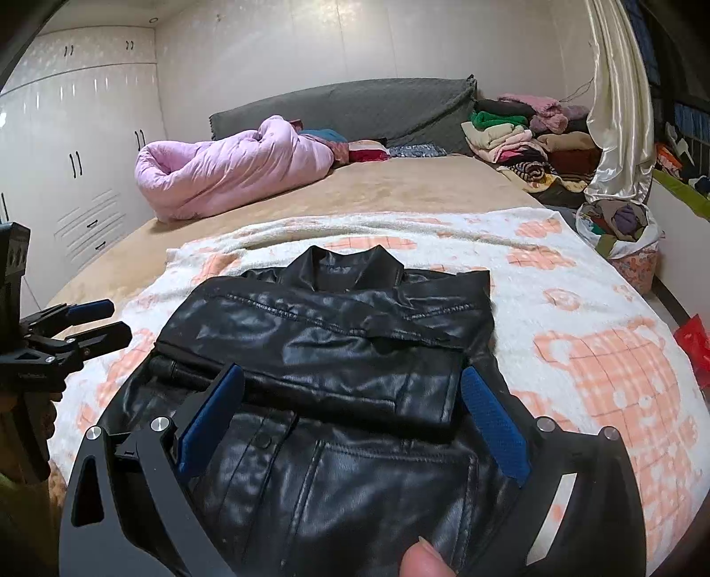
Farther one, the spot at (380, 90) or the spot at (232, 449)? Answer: spot at (380, 90)
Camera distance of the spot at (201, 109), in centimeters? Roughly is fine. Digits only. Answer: 185
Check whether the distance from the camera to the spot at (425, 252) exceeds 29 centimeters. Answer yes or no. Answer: yes
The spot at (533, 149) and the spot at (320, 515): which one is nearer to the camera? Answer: spot at (320, 515)
